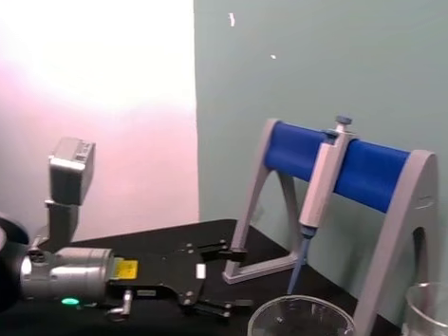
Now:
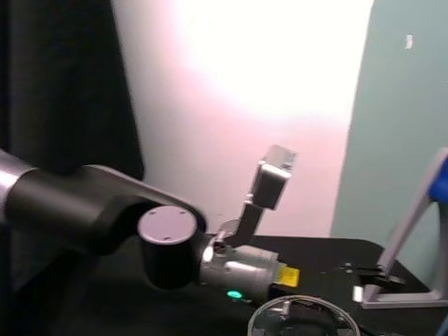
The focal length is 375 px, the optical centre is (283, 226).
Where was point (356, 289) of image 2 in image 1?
[199, 266]
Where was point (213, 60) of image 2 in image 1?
[22, 51]
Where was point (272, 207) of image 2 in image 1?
[79, 203]
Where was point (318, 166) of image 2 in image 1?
[172, 154]
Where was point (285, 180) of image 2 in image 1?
[81, 173]
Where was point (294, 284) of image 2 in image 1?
[133, 276]
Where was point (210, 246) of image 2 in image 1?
[26, 256]
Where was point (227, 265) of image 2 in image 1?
[52, 272]
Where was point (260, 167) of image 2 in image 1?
[49, 162]
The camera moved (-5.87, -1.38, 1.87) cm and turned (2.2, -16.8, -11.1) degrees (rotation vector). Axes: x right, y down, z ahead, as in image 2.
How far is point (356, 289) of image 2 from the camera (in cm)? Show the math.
Match in image 1: (199, 266)
Lens distortion: small
With the camera's turn undone = (199, 266) rotated by (-2.2, 16.8, 11.1) degrees = (302, 273)
Disparity in x = 302 - 356 = -54 px
Pixels from centre = 302 - 283 = 19 px
Depth = (focal length * move right - pixels from centre * move ahead) / disparity = (375 * (-5.87) - 19 * 1.87) / (-54) = (-2201.25 - 35.53) / (-54) = -2236.78 / (-54) = 41.4 cm
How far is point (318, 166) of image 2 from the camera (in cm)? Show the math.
Match in image 1: (172, 154)
Lens distortion: small
With the camera's turn undone = (172, 154) rotated by (-2.2, 16.8, 11.1) degrees = (298, 162)
Disparity in x = 298 - 318 = -20 px
Pixels from centre = 298 - 283 = 15 px
Depth = (focal length * move right - pixels from centre * move ahead) / disparity = (375 * (-5.87) - 15 * 1.87) / (-20) = (-2201.25 - 28.05) / (-20) = -2229.3 / (-20) = 111.5 cm
